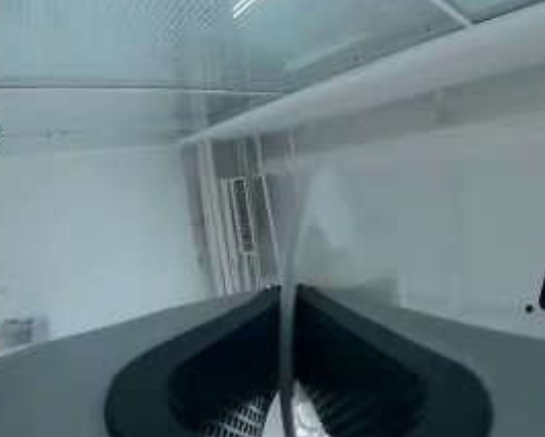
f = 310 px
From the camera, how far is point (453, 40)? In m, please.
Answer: 1.022 metres
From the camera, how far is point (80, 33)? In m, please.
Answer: 0.714 metres
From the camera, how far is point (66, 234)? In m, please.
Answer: 3.147 metres
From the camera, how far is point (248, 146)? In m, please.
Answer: 3.881 metres
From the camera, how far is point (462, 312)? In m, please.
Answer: 2.332 metres
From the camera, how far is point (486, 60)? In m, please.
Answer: 1.351 metres
